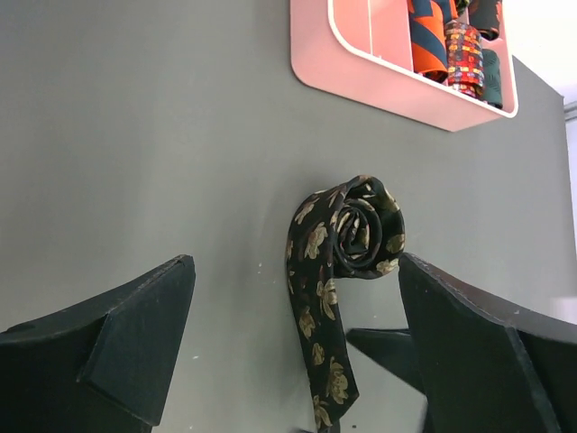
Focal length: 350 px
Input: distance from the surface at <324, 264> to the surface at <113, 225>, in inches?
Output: Approx. 6.5 inches
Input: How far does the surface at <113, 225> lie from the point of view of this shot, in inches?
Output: Approx. 10.3 inches
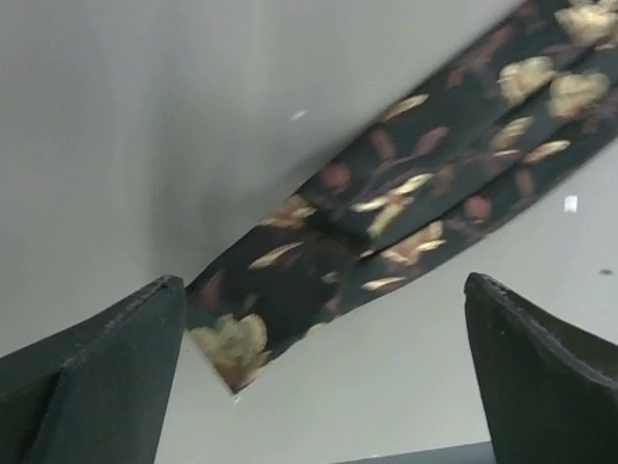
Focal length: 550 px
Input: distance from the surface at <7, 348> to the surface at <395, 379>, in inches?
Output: Approx. 5.9 inches
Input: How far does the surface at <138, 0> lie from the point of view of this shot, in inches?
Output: Approx. 6.7 inches
